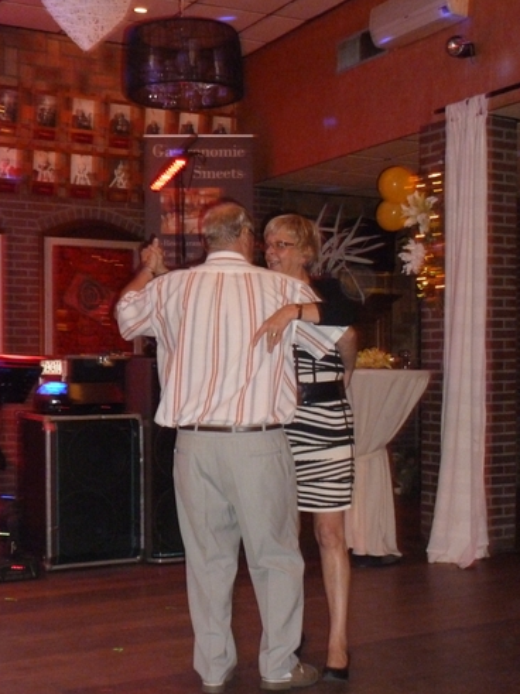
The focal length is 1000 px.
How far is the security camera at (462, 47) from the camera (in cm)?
591.6
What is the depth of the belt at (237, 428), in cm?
365.0
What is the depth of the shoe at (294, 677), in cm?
365.9
